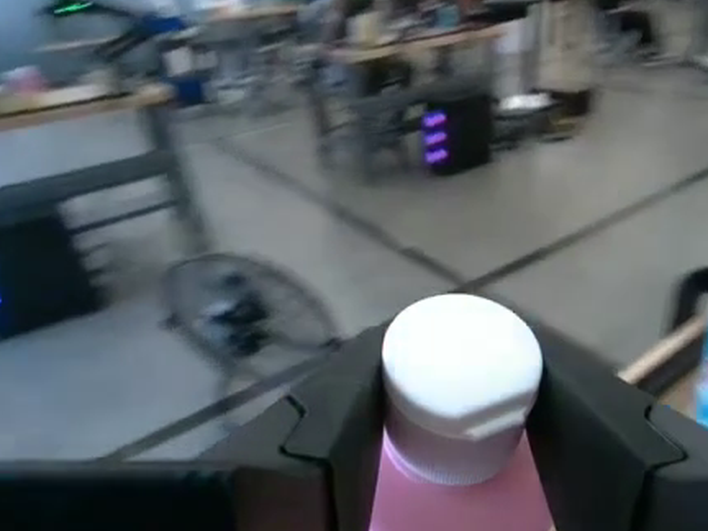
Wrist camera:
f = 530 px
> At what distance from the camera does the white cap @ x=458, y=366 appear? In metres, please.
0.085 m
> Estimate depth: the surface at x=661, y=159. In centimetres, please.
332.4 cm
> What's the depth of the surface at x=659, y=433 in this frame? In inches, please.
2.4 in
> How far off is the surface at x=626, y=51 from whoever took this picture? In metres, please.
5.299 m
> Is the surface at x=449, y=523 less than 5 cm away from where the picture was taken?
no
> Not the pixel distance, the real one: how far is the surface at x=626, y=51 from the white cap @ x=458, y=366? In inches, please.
250.4 in
